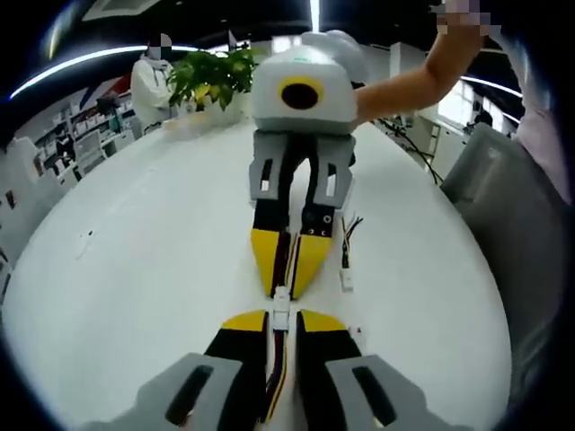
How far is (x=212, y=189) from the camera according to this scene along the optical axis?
0.257m

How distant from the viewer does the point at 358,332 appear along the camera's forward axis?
11.1 cm

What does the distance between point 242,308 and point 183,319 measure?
0.162ft

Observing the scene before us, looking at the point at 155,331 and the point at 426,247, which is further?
the point at 426,247

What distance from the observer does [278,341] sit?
0.108m

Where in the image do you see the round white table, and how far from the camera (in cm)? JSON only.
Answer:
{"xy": [135, 269], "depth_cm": 14.9}

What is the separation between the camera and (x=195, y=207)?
0.226 m

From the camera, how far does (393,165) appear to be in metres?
0.326

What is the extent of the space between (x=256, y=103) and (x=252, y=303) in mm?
147

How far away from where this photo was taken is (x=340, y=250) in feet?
0.561

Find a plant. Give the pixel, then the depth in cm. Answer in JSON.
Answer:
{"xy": [211, 76], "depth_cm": 42.8}

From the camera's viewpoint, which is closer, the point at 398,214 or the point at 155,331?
the point at 155,331

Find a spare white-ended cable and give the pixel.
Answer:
(346, 269)

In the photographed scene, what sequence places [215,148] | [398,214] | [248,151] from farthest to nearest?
[215,148] → [248,151] → [398,214]

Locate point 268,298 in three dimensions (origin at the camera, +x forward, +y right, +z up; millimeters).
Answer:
(136, -13, -58)

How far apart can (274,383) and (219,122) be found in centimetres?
68.9

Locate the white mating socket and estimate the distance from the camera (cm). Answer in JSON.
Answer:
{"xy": [282, 294], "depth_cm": 13.2}

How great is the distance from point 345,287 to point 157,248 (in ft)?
0.634

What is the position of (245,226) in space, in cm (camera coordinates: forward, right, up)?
(19.8, -4.2, -0.4)

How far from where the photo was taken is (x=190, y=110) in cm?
59.9

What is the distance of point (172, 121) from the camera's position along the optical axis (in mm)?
498
